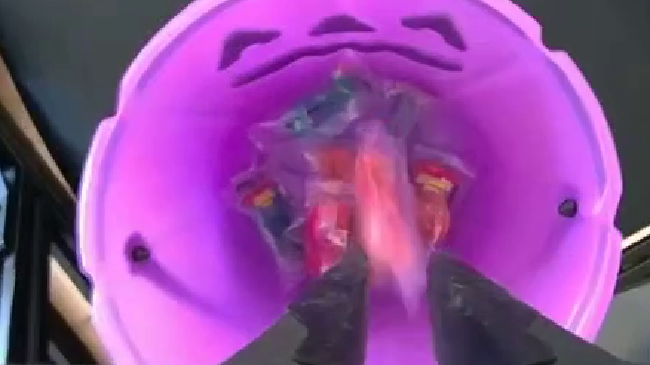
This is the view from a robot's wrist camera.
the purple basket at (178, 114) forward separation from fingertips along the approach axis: 8.6cm
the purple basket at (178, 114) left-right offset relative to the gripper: left 7.9cm
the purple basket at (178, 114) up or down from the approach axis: up
